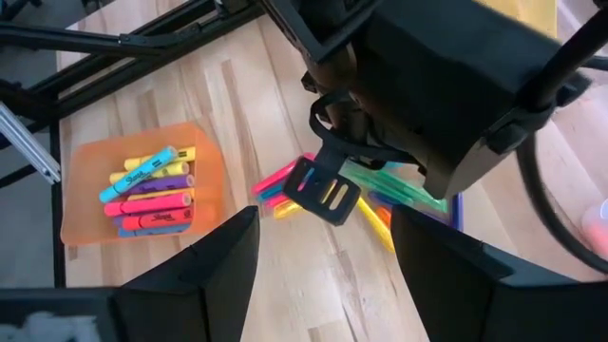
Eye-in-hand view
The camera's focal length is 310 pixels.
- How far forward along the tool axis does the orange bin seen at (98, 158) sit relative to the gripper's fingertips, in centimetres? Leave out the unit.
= 29.7
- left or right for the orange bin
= left
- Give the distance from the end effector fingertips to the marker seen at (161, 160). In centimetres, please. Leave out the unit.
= 33.4
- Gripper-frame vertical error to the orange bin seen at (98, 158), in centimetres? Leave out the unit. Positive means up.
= -7.7
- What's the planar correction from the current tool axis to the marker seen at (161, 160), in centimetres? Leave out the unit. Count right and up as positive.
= [-18.6, -7.0]
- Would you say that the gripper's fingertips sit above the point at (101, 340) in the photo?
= yes
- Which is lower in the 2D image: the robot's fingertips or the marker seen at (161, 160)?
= the robot's fingertips
